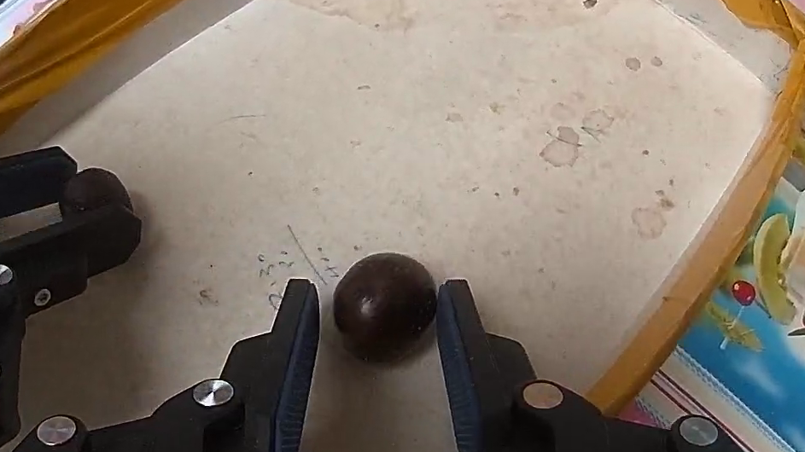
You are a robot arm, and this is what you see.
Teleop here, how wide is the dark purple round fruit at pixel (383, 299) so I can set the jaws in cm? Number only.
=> 2.3
